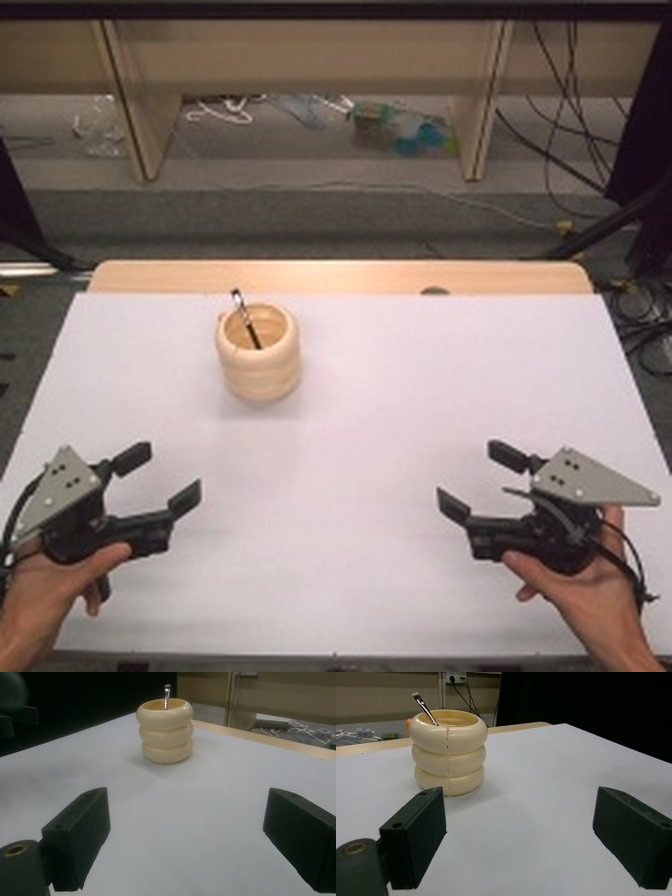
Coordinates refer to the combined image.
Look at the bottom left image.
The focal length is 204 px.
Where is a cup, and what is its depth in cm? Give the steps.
Position in the image: (166, 730)
Opposite edges: (164, 708), (164, 762)
Size in the image = 762 - 708 = 54 px
Real size ≈ 9.6 cm
Distance = focal length · real size / size in the image = 204 · 9.6 / 54 = 36.3 cm
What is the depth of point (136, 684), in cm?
102.3
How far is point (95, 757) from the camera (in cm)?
43.2
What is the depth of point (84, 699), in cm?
81.7
